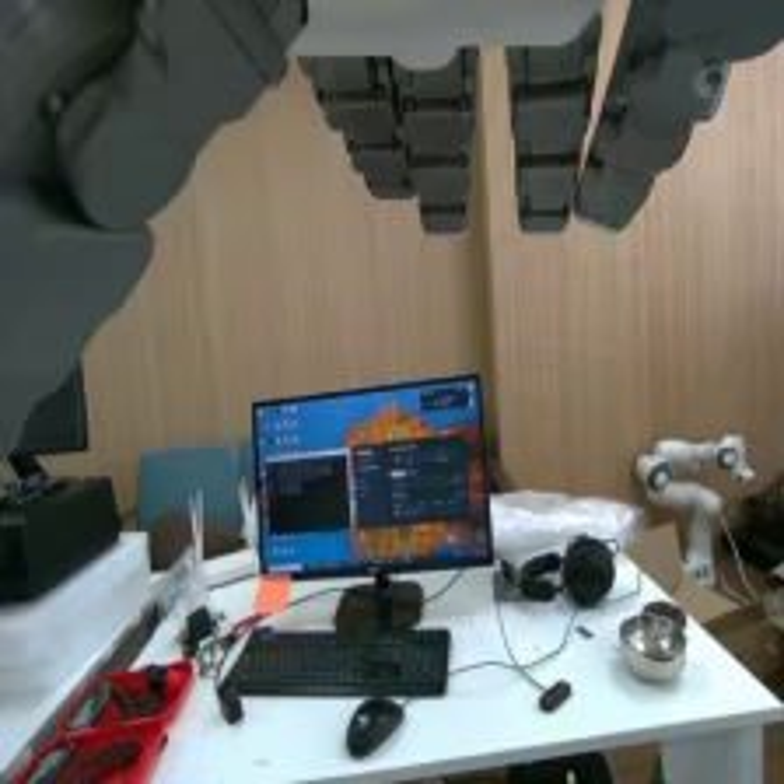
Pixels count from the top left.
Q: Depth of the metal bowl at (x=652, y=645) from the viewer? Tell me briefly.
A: Roughly 84.2 cm from the viewpoint.
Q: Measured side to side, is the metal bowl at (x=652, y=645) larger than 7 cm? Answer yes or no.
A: Yes.
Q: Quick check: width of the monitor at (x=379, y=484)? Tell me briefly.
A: Close to 52.8 cm.
